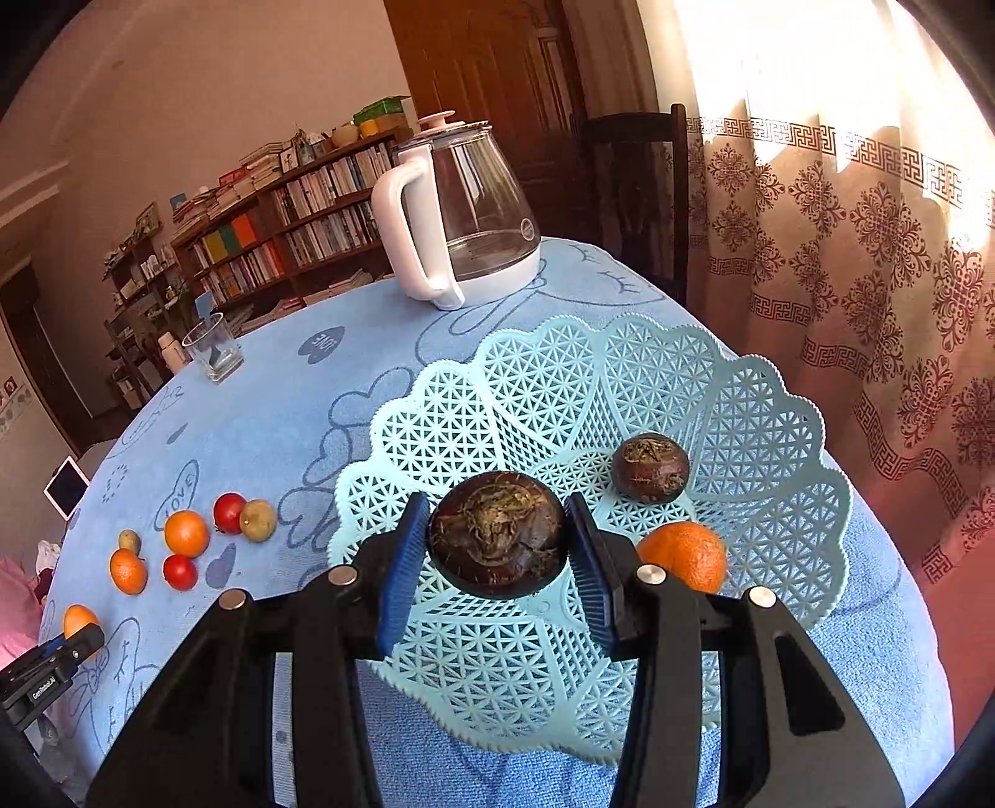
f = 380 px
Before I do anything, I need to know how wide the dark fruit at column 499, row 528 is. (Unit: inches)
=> Close to 1.5 inches.
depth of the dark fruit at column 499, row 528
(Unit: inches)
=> 4.0 inches from the camera.
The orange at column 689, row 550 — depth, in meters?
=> 0.119 meters.
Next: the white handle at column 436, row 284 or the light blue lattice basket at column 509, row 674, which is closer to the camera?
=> The light blue lattice basket is nearer.
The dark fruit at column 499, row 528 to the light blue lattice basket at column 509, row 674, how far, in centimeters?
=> About 6.7 centimeters.
